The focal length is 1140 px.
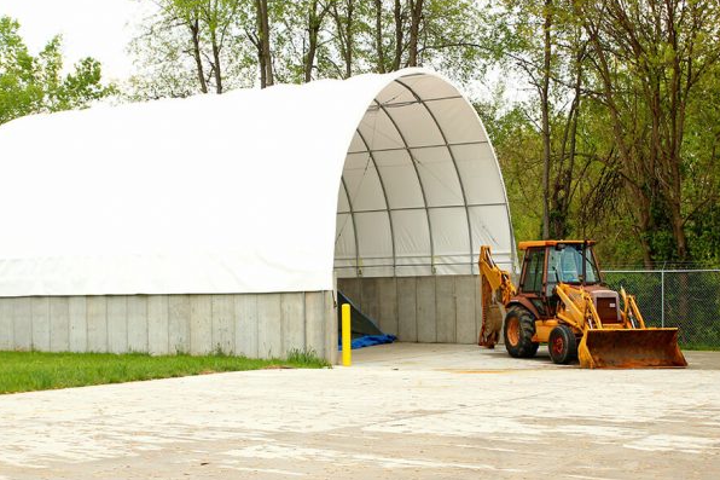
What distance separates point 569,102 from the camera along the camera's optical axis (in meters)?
40.7

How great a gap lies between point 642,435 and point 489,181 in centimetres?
1915

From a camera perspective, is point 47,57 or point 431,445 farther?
point 47,57

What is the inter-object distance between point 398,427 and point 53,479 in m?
4.48

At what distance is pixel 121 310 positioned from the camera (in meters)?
26.5

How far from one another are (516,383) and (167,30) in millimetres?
32249

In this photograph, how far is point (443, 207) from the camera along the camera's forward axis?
31.6 meters

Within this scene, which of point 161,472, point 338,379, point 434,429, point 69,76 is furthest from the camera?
point 69,76

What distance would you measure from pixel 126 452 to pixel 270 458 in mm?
1448

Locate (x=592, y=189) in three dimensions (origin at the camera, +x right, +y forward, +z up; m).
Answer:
(7.36, 36.40, 1.60)

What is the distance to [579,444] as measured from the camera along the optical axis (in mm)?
11118

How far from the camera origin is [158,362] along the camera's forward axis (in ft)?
74.5

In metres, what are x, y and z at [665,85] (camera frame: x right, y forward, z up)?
(8.67, 32.80, 4.39)

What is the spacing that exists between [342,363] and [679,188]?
12.2m

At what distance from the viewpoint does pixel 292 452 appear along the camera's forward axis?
34.7 ft

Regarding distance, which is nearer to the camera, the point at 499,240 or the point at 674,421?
the point at 674,421

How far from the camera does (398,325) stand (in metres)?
32.7

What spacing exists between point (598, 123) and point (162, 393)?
2335 centimetres

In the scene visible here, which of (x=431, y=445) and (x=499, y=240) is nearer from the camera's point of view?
(x=431, y=445)

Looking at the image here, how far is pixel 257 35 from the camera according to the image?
46443 millimetres

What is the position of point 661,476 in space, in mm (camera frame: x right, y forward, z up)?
(2425, 9202, -1905)

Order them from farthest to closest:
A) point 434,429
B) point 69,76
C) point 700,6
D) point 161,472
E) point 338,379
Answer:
point 69,76 > point 700,6 > point 338,379 > point 434,429 > point 161,472

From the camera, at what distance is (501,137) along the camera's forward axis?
44.7 m
